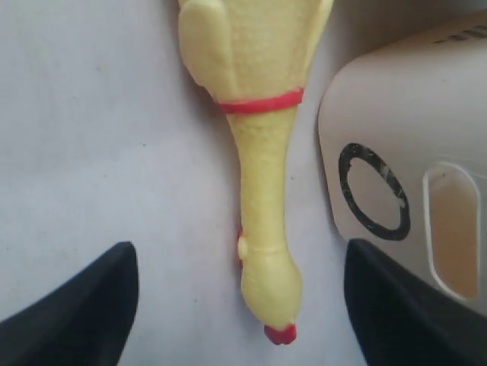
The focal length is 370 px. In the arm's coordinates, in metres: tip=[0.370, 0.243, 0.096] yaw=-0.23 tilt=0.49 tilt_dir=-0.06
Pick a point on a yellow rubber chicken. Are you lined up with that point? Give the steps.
Yellow rubber chicken: at (247, 49)
Going straight down, the gripper lands at: (145, 172)
Offset right in the picture ≈ 0.036 m
Offset up in the picture ≈ 0.069 m
Picture right, in the arm's axes = (cos(yaw), sin(yaw)) = (cos(-0.23), sin(-0.23)) = (0.974, -0.228)
Picture up, in the arm's axes = (-sin(yaw), cos(yaw)) = (0.228, 0.974)
Move = offset right · picture right + offset up · picture up = 0.036 · (0.974, -0.228) + 0.069 · (0.228, 0.974) = (0.051, 0.059) m
Goal = tip + move = (0.370, 0.243) + (0.051, 0.059) = (0.421, 0.302) m
Length of the move = √(0.051² + 0.059²) = 0.078 m
Lined up (within 0.02 m)? 0.078 ≥ 0.02, so no
